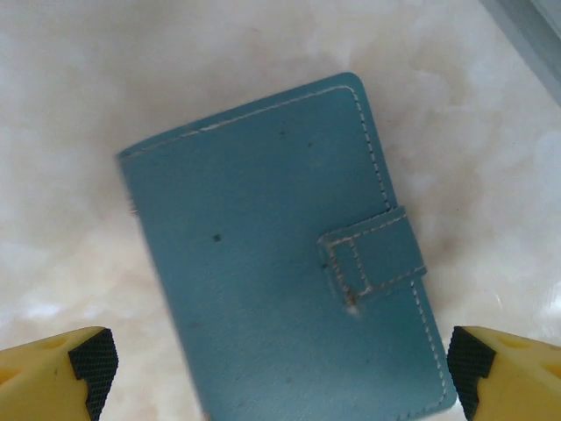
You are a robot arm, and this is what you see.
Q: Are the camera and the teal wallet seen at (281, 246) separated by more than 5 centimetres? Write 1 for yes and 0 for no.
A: 1
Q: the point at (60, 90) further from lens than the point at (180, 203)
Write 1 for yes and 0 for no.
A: 1
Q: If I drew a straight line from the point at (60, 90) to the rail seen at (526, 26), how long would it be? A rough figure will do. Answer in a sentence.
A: The estimated distance from the rail seen at (526, 26) to the point at (60, 90) is 15 centimetres.
